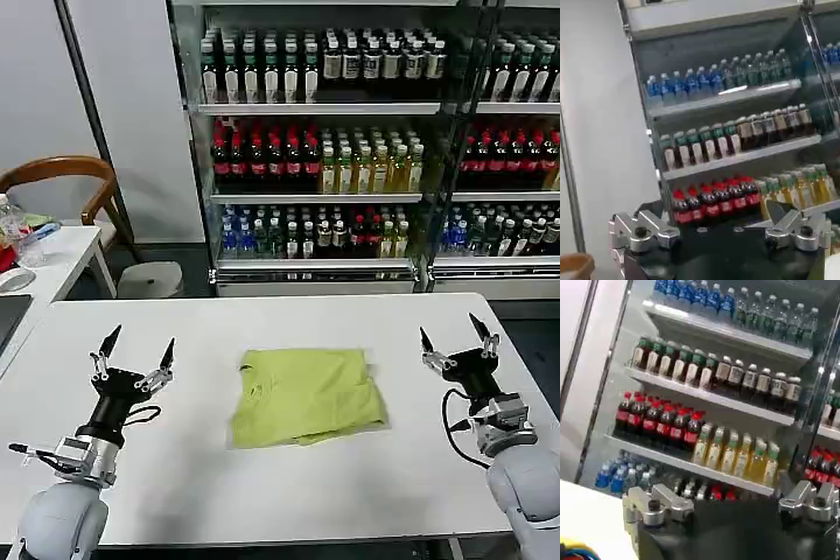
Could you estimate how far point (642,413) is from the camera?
~1.32 metres
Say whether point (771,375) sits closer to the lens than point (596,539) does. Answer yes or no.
no
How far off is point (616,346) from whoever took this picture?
~1.21 metres
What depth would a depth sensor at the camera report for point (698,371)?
~1.28 metres
